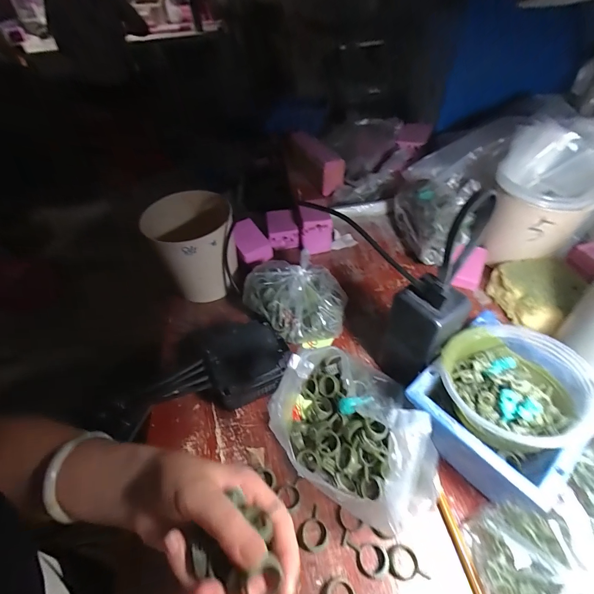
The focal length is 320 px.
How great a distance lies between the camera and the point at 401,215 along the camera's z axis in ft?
1.759

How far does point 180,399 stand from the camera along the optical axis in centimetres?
37.4

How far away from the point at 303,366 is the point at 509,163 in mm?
419

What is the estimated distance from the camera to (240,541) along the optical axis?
19.6cm

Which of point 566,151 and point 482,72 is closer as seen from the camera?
point 566,151

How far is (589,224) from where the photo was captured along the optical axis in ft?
1.528

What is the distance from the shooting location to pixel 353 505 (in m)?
0.242

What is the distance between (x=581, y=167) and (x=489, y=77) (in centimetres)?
33.1

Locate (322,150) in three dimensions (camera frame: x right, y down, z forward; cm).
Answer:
(5.6, -32.8, 72.6)

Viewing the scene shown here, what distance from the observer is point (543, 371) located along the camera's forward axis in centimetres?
30.0

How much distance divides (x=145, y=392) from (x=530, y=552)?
1.217 feet

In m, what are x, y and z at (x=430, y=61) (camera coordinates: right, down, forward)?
(0.297, -0.524, 0.723)

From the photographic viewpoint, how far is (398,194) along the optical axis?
54.3 centimetres

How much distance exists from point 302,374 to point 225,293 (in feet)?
0.810

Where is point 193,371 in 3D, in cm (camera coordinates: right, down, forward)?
(-11.5, 8.3, 36.0)

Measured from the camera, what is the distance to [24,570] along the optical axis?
0.300 metres

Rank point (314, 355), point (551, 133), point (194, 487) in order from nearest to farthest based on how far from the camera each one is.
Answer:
1. point (194, 487)
2. point (314, 355)
3. point (551, 133)

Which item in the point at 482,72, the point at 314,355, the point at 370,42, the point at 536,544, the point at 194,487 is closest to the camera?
the point at 194,487

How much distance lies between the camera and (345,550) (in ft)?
0.923

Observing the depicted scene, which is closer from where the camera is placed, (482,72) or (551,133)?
(551,133)

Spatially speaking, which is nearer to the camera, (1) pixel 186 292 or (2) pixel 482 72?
(1) pixel 186 292

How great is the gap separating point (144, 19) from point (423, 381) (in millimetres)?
2887

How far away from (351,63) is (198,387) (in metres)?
0.792
